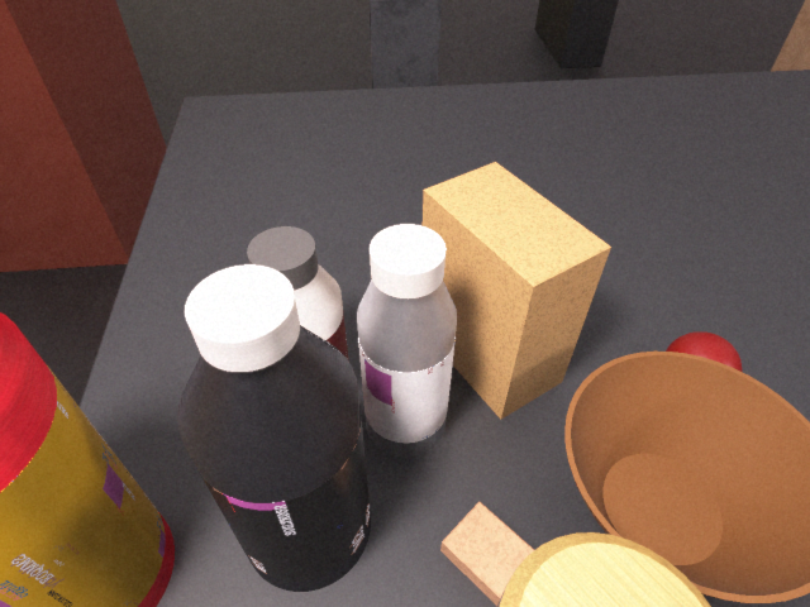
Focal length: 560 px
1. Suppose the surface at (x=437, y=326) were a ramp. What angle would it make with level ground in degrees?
70
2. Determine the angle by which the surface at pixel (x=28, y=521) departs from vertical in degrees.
0
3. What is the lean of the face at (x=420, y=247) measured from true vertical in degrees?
90
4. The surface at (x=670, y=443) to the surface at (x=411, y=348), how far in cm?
16.0
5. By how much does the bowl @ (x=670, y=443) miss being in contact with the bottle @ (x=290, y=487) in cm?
8.7
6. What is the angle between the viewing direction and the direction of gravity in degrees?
43
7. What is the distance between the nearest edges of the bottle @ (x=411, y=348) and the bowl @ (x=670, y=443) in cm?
5.6
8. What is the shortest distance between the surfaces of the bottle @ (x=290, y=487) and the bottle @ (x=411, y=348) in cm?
2.2
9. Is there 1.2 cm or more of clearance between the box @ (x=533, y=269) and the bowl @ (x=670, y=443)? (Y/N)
Y
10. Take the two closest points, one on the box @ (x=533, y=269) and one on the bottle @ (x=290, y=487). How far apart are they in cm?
8.6
